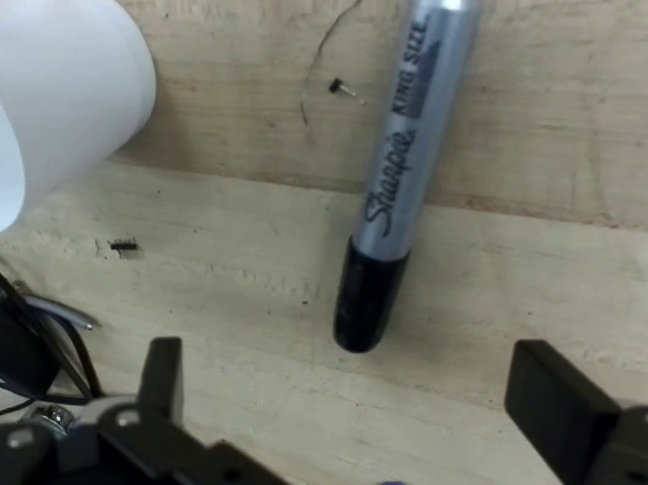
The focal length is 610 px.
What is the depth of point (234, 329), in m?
0.312
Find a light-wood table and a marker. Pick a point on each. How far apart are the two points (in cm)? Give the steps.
Light-wood table: pixel (593, 272), depth ≈ 21.5 cm
Marker: pixel (403, 157), depth ≈ 20.0 cm
Offset across the image ≈ 8.1 cm
Depth offset = 21.5 - 20.0 = 1.5 cm
Straight-line distance = sqrt(offset across the image^2 + depth offset^2) = sqrt(8.1^2 + 1.5^2) = 8.2 cm
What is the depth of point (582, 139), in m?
0.193
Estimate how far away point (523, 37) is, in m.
0.185
